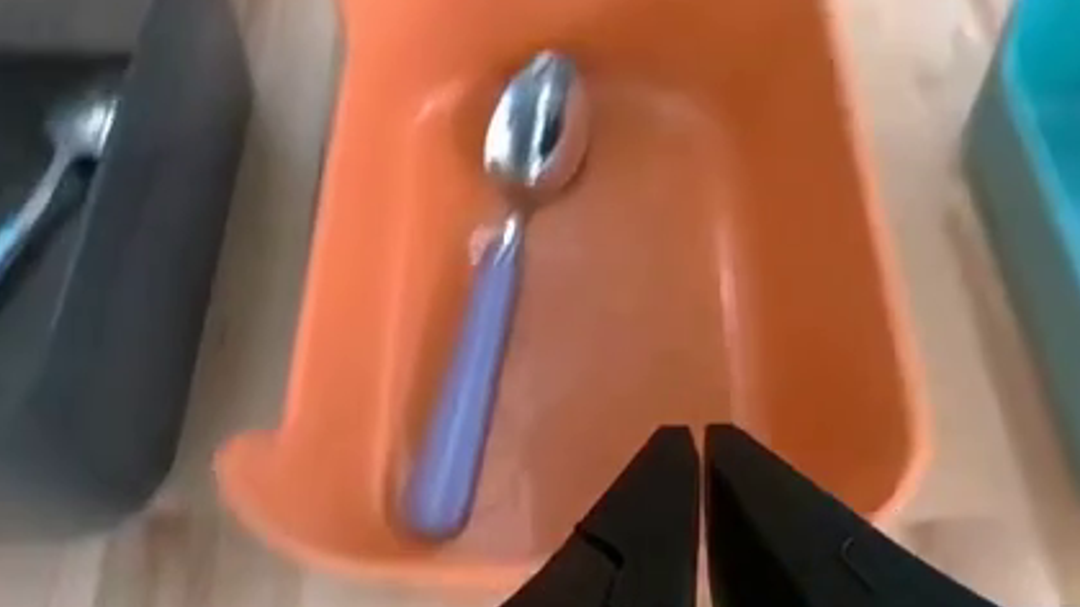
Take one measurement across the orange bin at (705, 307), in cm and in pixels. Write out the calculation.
True size: about 14.5 cm
Edges: (317, 228), (885, 246)
Size in the image = sqrt((885 - 317)^2 + (246 - 228)^2) = 568 px
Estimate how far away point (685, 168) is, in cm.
29.9
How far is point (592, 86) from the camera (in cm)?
30.8
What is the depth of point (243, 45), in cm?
28.7
